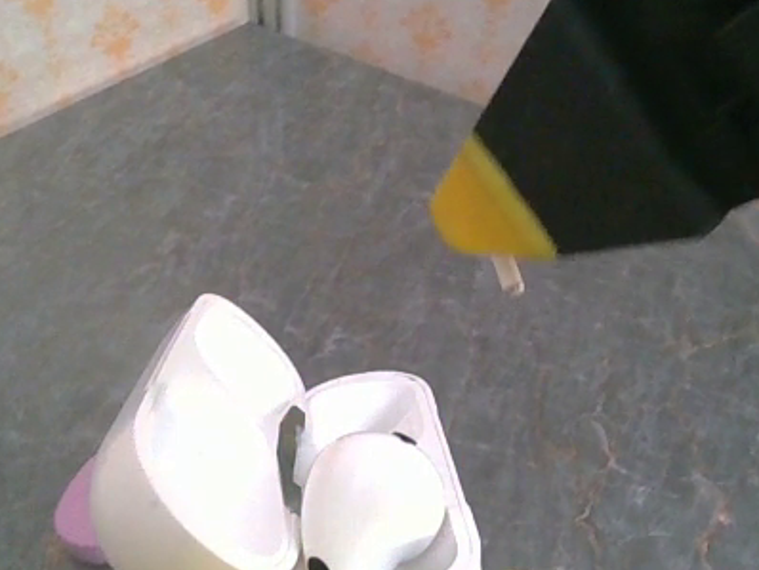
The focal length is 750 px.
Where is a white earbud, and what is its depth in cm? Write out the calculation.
Location: (374, 490)
Edges: (302, 517), (443, 517)
Apparent size = 443 − 302 = 141 px
True size ≈ 1.4 cm
Distance = focal length × true size / apparent size = 750 × 1.4 / 141 = 7.4 cm
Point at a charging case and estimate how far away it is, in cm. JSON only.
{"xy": [195, 525], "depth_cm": 6.6}
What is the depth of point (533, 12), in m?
0.71
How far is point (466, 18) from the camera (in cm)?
74.6
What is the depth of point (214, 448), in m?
0.08
